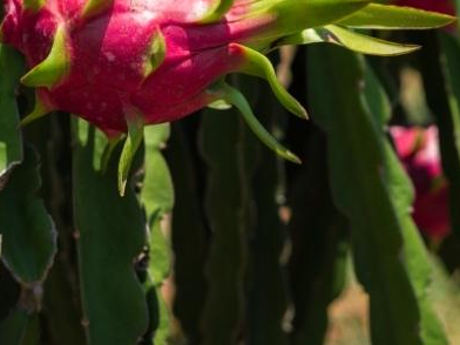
Prompt: Is the point at x=149, y=21 out past 180 cm from the camera?
Response: nope

Prompt: Depth of the ripe dragon fruit at x=173, y=29 from the viewer (centimetres)? Digits only.
Response: 79.3

Prompt: Distance from camera: which is greater, the point at x=383, y=184 or the point at x=7, y=155?
Response: point at x=383, y=184

Prompt: The point at x=223, y=18 — depth (centimetres)? Digits only.
Response: 79.2

Prompt: How far apart are the point at x=149, y=21 and the ripe dragon fruit at x=173, y=29 in real space, point to point (centimetres)? Digits only.
Response: 0.9

